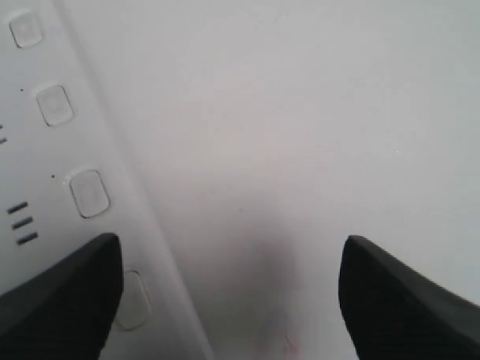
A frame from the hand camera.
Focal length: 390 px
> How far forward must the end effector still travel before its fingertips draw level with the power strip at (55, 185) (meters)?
0.039 meters
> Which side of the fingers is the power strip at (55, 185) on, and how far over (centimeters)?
6.7 centimeters to the left
